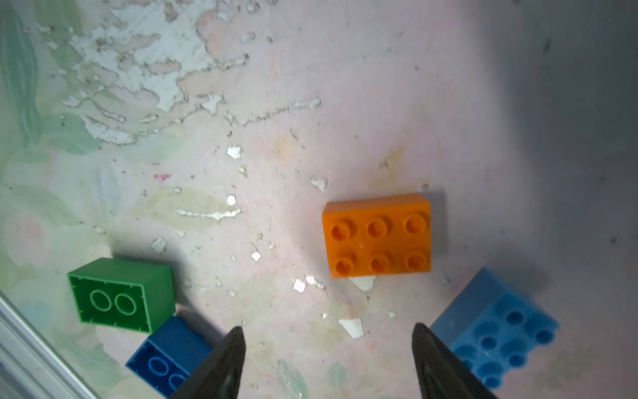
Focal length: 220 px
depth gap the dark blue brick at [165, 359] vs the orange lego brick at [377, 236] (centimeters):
4.2
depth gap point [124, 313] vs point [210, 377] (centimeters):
6.4
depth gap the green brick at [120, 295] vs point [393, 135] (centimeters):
2.0
